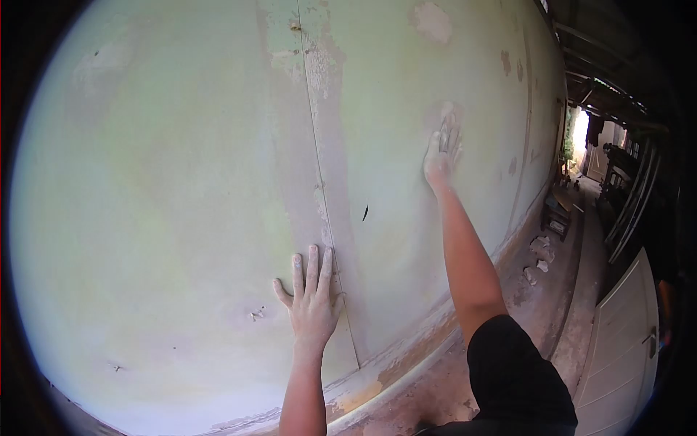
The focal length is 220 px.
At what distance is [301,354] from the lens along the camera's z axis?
13.26 inches

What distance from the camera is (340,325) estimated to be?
519mm

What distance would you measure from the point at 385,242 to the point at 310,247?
0.590 ft

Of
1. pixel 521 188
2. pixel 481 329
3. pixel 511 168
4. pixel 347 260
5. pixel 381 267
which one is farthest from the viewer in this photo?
pixel 521 188

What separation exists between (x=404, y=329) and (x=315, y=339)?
1.695 ft

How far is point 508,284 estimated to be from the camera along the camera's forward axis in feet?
5.726

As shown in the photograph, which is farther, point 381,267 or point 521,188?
point 521,188

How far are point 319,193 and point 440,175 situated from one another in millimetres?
238

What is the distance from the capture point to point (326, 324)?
36.8cm

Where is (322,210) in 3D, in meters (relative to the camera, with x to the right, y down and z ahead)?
(-0.048, -0.023, 0.354)

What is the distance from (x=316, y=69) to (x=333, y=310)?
0.401 meters

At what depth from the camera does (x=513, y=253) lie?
6.783 feet

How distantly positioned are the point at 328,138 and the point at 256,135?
4.22 inches

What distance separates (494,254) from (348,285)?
1.195m

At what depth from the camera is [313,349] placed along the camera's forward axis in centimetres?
34.0

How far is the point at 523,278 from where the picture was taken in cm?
177.3

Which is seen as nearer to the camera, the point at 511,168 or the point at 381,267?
the point at 381,267

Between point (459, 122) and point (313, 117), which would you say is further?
point (459, 122)

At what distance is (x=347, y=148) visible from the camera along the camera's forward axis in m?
0.334

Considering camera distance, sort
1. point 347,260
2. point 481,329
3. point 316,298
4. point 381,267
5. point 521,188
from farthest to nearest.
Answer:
point 521,188
point 381,267
point 347,260
point 316,298
point 481,329

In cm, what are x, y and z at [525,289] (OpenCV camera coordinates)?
(170.2, 63.8, 163.9)

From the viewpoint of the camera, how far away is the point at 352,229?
410 mm

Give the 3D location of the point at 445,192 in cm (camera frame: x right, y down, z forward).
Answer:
(17.7, -6.2, 39.9)
